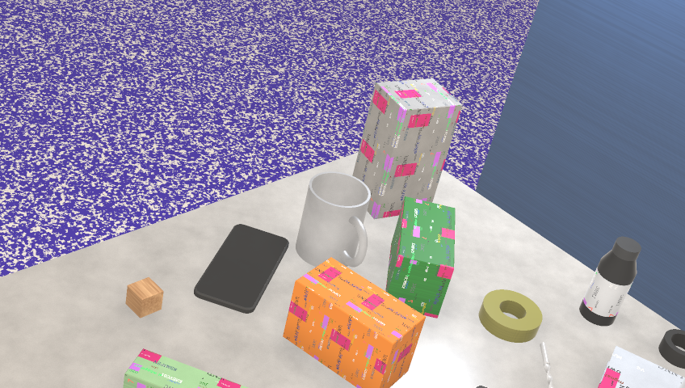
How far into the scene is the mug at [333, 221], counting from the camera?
1.10 m
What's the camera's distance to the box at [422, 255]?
1.07 m
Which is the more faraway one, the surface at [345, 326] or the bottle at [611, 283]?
the bottle at [611, 283]
